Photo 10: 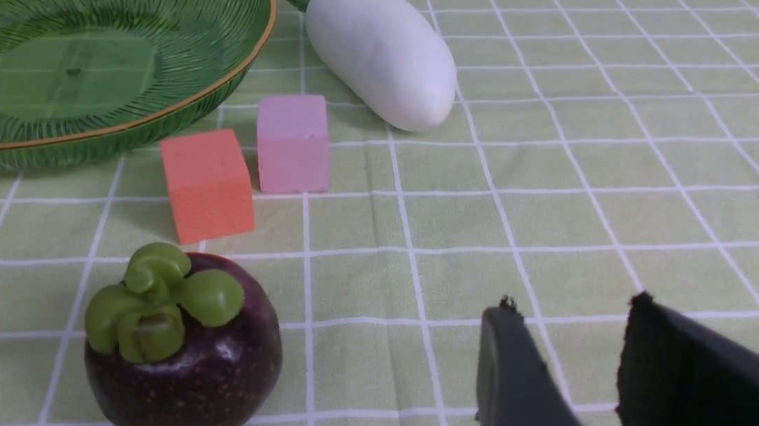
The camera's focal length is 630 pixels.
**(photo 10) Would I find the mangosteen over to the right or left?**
left

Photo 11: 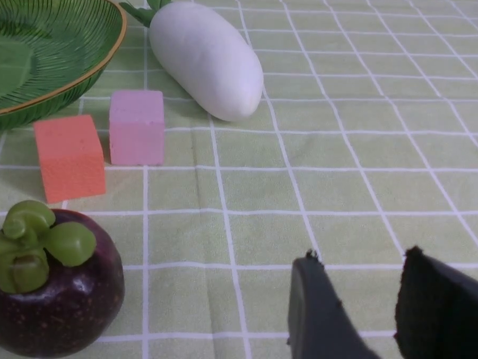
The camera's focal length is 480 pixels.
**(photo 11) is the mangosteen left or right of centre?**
left

